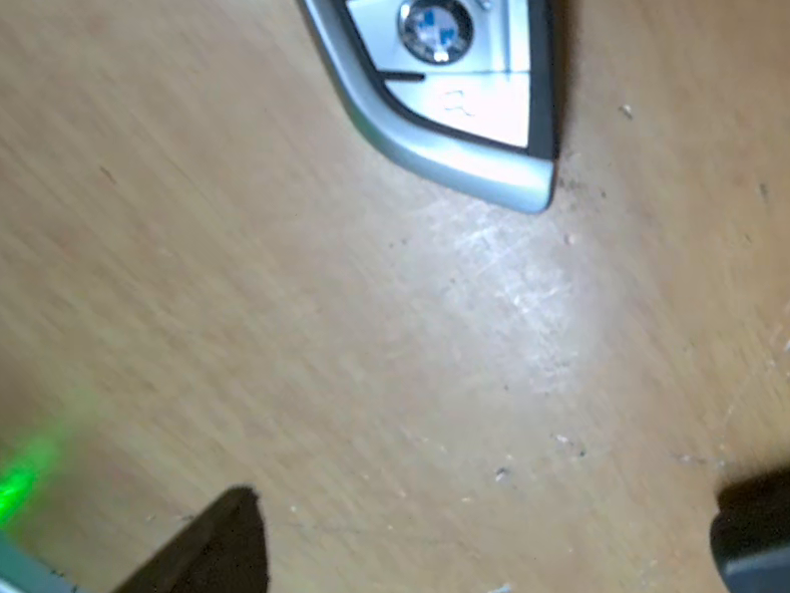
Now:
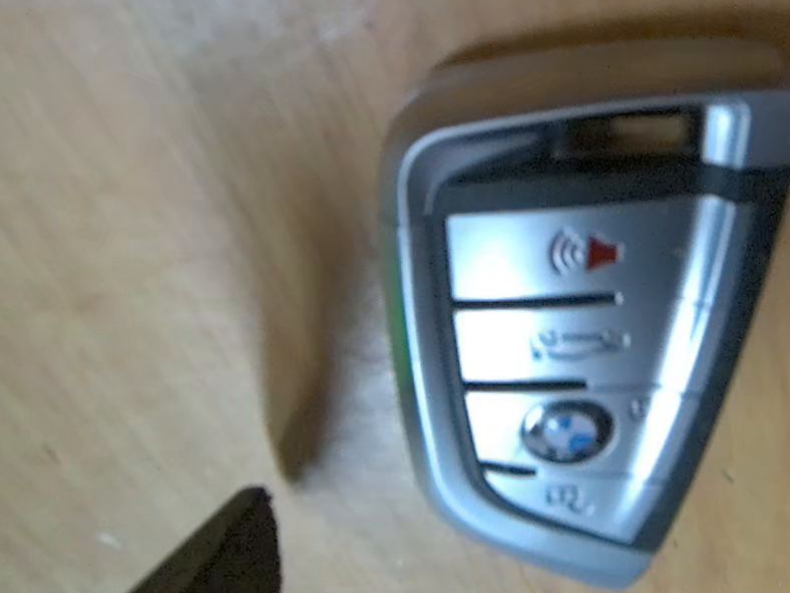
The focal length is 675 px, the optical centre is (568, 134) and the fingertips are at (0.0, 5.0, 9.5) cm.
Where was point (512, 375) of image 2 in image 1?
out of view
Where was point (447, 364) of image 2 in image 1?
out of view
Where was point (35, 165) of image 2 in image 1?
out of view
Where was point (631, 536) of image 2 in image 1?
[524, 140]
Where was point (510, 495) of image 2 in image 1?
[415, 107]
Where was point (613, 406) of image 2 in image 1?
out of view
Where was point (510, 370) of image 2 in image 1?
out of view
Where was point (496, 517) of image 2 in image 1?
[414, 133]
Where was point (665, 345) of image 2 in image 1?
out of view
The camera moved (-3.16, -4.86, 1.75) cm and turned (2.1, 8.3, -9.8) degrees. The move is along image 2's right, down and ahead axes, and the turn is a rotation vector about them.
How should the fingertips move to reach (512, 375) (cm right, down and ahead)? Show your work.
Same point in image 1: out of view, so can't triangulate
Depth ≈ 7.7 cm
Right of the camera = (x - centre x) * depth / focal length = (512 - 568) * 7.7 / 675 = -0.6 cm
Down from the camera = (y - centre y) * depth / focal length = (375 - 134) * 7.7 / 675 = 2.7 cm
Offset = (right, down, depth) - fingertips = (-0.6, 2.7, 7.7) - (0.0, 5.0, 9.5) = (-0.6, -2.3, -1.8) cm
Between the fingers? no
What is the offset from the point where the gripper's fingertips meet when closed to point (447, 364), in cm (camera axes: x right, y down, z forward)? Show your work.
Same point in image 1: out of view, so can't triangulate
Depth ≈ 7.4 cm
Right of the camera = (x - centre x) * depth / focal length = (447 - 568) * 7.4 / 675 = -1.3 cm
Down from the camera = (y - centre y) * depth / focal length = (364 - 134) * 7.4 / 675 = 2.5 cm
Offset = (right, down, depth) - fingertips = (-1.3, 2.5, 7.4) - (0.0, 5.0, 9.5) = (-1.3, -2.5, -2.1) cm
Between the fingers? no
